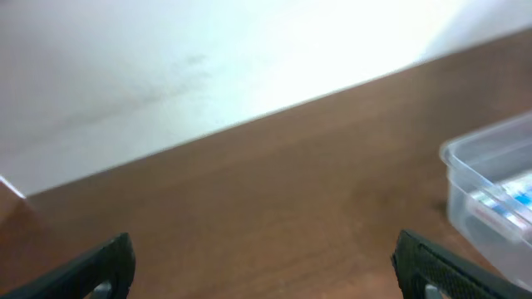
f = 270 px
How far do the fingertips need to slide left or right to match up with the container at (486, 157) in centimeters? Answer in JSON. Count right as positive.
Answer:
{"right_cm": 22.5}
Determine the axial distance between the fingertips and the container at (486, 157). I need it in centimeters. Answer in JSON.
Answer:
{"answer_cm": 17.1}
